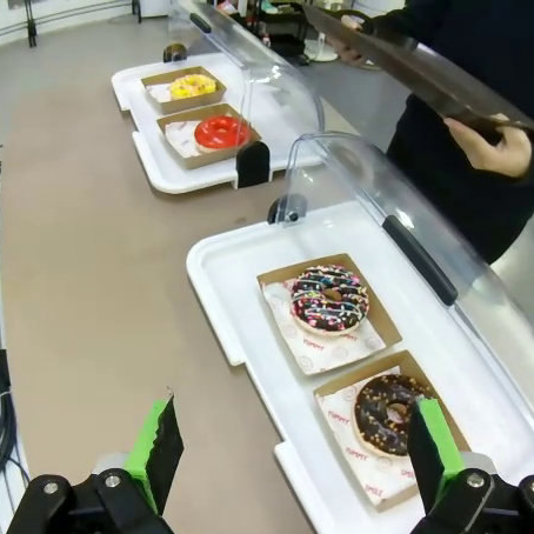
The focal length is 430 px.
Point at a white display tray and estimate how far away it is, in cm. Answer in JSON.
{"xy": [226, 261], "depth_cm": 54.3}
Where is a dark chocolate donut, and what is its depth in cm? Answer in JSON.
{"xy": [385, 399], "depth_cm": 43.5}
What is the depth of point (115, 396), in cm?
43.4
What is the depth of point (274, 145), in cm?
71.0
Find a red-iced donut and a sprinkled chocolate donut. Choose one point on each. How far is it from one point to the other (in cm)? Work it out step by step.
Red-iced donut: pixel (220, 132), depth: about 67.4 cm
Sprinkled chocolate donut: pixel (329, 296), depth: about 50.2 cm
Difference in the image plane: about 31.7 cm
Depth difference = 67.4 - 50.2 = 17.2 cm
Distance = sqrt(difference in the image plane^2 + depth difference^2) = sqrt(31.7^2 + 17.2^2) = 36.1 cm
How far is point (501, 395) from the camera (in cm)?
48.4
